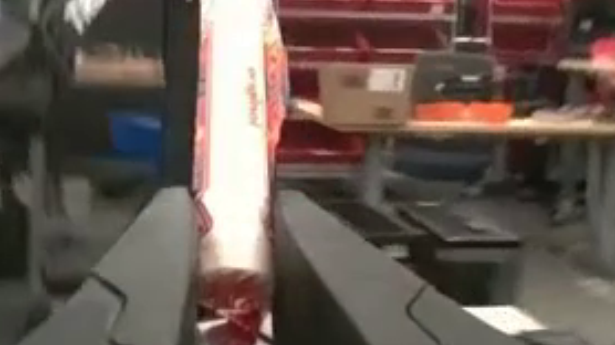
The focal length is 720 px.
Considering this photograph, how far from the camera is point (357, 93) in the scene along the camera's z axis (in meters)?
2.925

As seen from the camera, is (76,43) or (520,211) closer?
(76,43)

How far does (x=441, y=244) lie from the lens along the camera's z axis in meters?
2.302

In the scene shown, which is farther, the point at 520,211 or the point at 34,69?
the point at 520,211

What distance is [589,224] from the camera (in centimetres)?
383.4

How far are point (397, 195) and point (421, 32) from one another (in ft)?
4.954

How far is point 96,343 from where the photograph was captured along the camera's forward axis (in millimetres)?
61

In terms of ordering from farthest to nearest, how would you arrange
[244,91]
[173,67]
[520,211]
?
1. [520,211]
2. [173,67]
3. [244,91]

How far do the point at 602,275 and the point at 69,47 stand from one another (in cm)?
350.8

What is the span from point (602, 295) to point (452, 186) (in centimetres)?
82.7

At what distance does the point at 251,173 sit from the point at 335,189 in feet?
11.074

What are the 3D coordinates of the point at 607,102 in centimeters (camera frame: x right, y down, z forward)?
(138.8, -34.5, 367.1)

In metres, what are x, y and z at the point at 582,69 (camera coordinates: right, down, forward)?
(1.352, -0.530, 3.852)

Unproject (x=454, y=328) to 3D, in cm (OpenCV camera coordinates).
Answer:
(1.3, 1.4, 7.1)

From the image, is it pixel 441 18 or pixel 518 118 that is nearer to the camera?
pixel 518 118

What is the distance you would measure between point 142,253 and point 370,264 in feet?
0.084

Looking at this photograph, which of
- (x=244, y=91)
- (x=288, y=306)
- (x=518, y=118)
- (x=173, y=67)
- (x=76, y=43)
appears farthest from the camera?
(x=518, y=118)

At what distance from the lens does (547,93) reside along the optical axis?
12.980ft

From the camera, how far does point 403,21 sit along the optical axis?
179.45 inches

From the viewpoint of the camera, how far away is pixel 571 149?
4.060 metres

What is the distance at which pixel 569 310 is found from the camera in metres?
3.133

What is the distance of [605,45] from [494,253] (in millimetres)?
2167

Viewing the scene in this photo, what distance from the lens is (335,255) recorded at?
8.5cm
